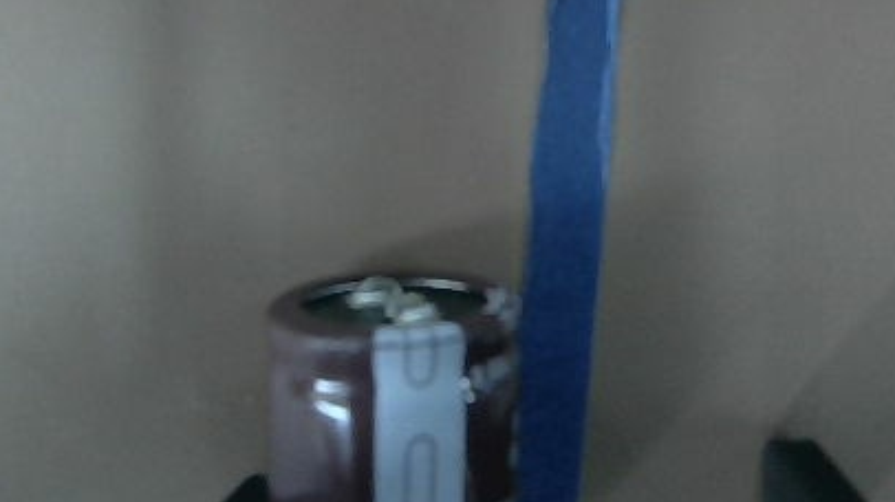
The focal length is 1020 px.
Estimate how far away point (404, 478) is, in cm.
11.0
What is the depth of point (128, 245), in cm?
13.1
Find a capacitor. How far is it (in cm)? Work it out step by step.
Location: (393, 450)
Edge pixels: (270, 461), (514, 461)
Span in the image = 514 - 270 = 244 px
True span ≈ 2.8 cm
Depth = focal length × true span / span in the image = 1020 × 2.8 / 244 = 11.7 cm
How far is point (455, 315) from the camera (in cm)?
11.8
